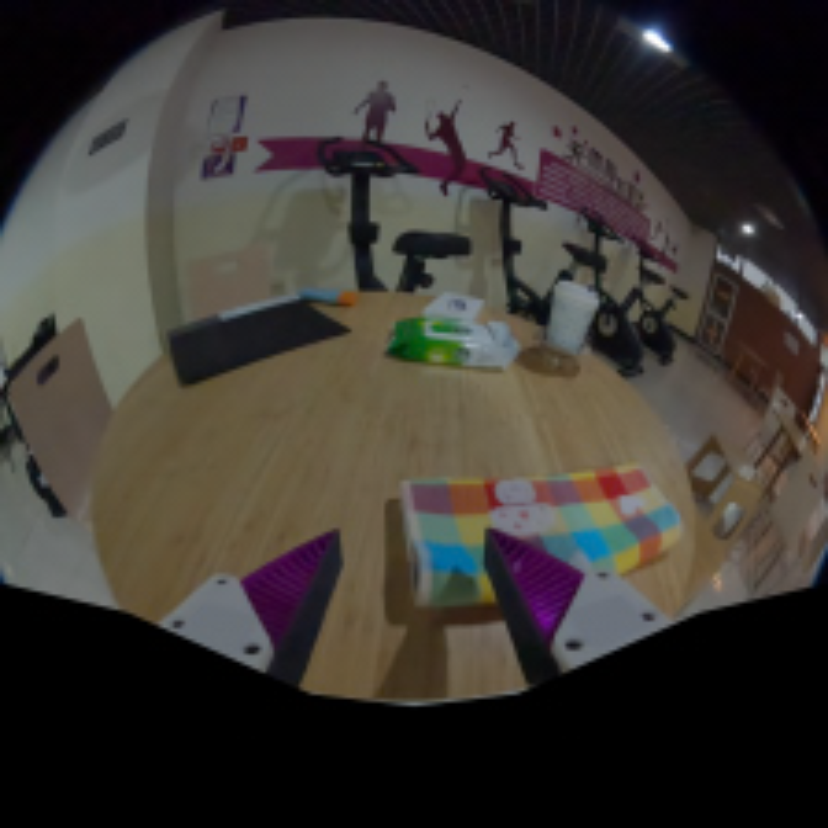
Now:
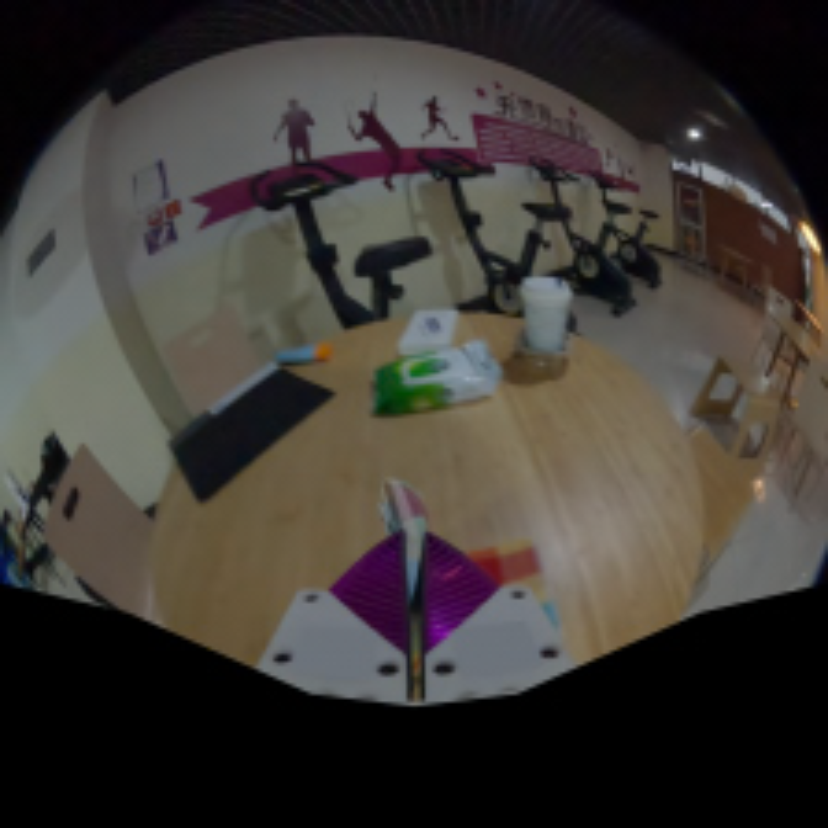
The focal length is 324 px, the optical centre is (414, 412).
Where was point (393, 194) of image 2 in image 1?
[446, 199]
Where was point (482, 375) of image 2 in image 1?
[500, 349]
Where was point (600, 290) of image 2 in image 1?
[612, 349]
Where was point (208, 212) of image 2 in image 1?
[270, 158]
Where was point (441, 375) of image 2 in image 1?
[462, 337]
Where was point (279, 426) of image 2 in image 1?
[286, 342]
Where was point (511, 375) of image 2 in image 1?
[526, 362]
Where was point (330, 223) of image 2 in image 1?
[379, 206]
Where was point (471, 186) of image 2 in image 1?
[520, 214]
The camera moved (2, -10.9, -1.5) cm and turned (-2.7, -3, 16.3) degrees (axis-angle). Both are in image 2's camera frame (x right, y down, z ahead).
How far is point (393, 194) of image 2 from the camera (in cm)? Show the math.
In image 1: (446, 199)
Lens distortion: too large to triangulate
Depth by eye ≈ 189.3 cm
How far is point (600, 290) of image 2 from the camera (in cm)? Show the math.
In image 1: (612, 349)
Lens distortion: too large to triangulate
Depth by eye ≈ 270.6 cm
